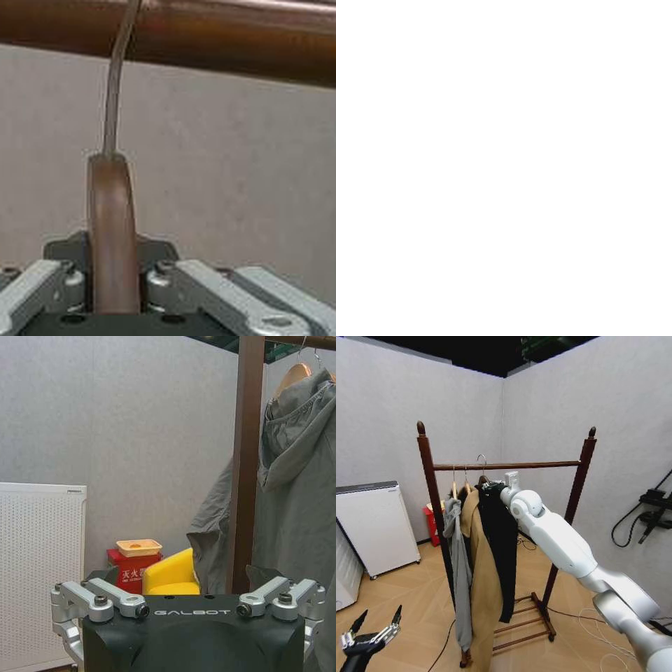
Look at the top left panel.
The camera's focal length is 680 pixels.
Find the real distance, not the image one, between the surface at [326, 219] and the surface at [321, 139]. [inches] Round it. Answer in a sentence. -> As the crow flies, the surface at [326, 219] to the surface at [321, 139] is 5 in.
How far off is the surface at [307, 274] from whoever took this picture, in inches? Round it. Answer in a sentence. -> From where the picture was taken, the surface at [307, 274] is about 46 in away.
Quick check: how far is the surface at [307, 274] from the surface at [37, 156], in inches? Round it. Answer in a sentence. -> distance from the surface at [307, 274] to the surface at [37, 156] is roughly 19 in
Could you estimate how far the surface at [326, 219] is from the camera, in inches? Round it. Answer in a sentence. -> The camera sees the surface at [326, 219] at a depth of 45 in.
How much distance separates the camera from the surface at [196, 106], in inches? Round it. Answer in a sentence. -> The photo places the surface at [196, 106] at a depth of 42 in.
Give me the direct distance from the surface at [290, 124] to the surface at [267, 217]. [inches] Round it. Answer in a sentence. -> The actual distance between the surface at [290, 124] and the surface at [267, 217] is close to 6 in.
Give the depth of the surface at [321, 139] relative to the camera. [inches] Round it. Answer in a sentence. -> The photo places the surface at [321, 139] at a depth of 44 in.
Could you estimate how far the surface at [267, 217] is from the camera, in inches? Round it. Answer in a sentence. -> The surface at [267, 217] is at a depth of 44 in.
